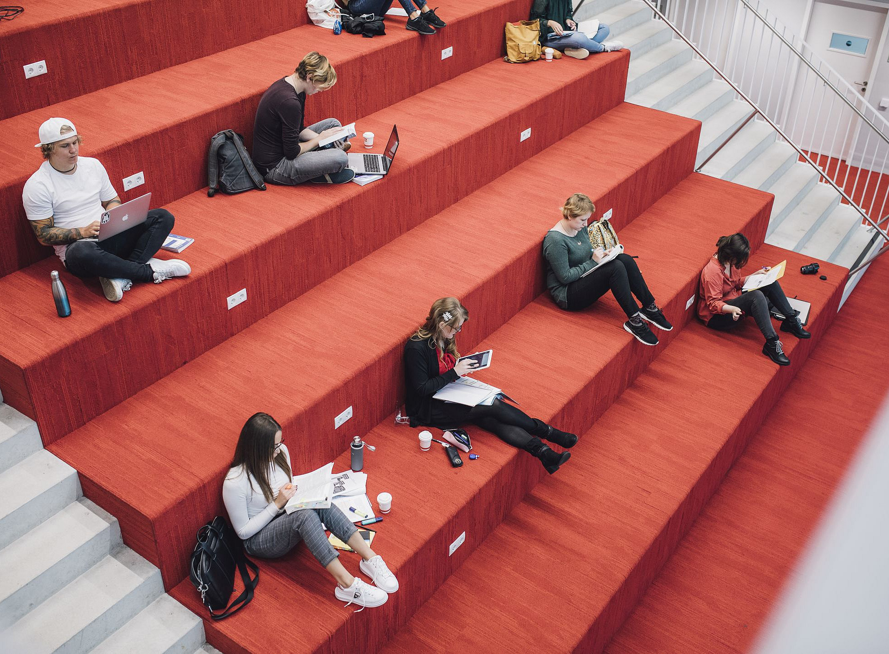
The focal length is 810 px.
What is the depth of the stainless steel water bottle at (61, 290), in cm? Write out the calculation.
Edges: (53, 270), (65, 316)
True size: about 22.2 cm
Size in pixels = sqrt((65 - 53)^2 + (316 - 270)^2) = 48 px
Distance from the camera = focal length * true size / size in pixels = 810 * 22.2 / 48 = 374.6 cm
